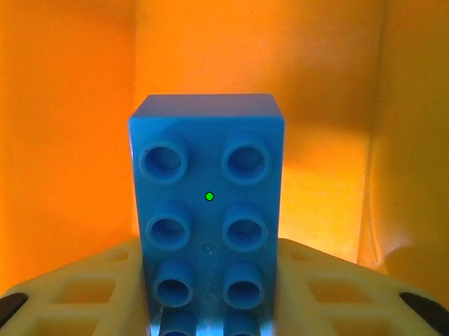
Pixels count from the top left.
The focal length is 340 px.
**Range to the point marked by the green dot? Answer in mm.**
70mm

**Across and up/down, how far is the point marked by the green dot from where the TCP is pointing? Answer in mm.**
Left 1mm, up 29mm

